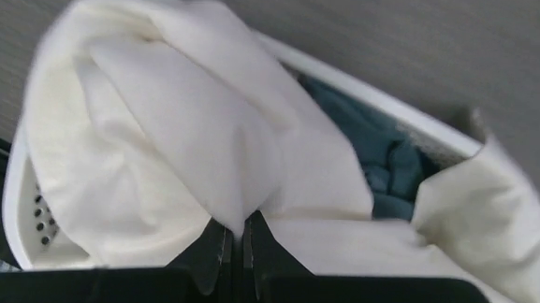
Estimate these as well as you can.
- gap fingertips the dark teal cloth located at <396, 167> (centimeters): 14.6
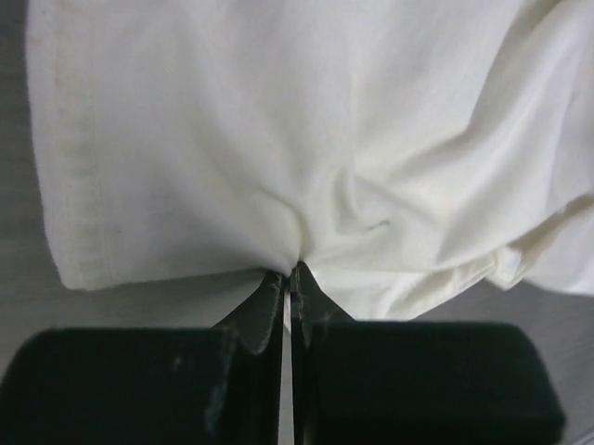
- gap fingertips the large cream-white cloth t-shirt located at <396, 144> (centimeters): 6.6
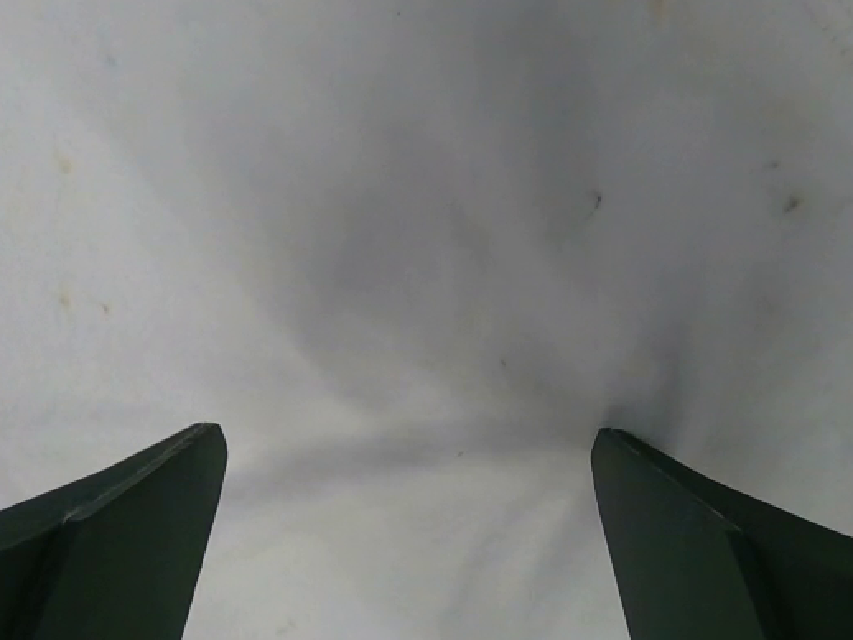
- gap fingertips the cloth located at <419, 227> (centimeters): 4.9
